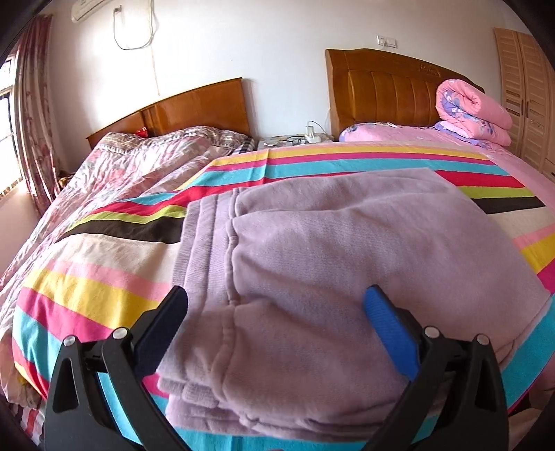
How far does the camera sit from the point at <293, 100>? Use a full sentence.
Looking through the camera, the point at <293, 100> is about 133.0 cm away.
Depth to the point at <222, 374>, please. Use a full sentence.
Relative to the camera, the point at <222, 374> sits at a depth of 7.6 cm.
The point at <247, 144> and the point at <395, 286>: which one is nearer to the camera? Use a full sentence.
From the camera's viewpoint, the closer of the point at <247, 144> and the point at <395, 286> is the point at <395, 286>.
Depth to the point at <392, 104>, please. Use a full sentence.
The distance between the camera and the point at <392, 104> comes out to 116.7 cm.
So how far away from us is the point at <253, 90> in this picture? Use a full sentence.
From the viewpoint of this photo, the point at <253, 90> is 127.2 cm away.
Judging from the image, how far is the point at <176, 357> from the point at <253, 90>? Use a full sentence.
Measured in 3D, the distance from the point at <176, 357> to the point at <253, 90> is 156.8 cm.
